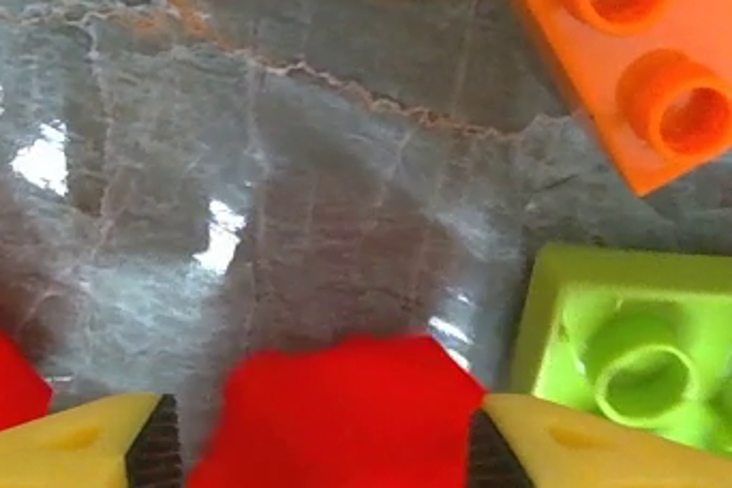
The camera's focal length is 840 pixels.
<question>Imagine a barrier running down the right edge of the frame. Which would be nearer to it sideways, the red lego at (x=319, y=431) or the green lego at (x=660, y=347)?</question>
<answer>the green lego</answer>
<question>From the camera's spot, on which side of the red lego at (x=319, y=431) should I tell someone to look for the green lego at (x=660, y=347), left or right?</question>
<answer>right</answer>
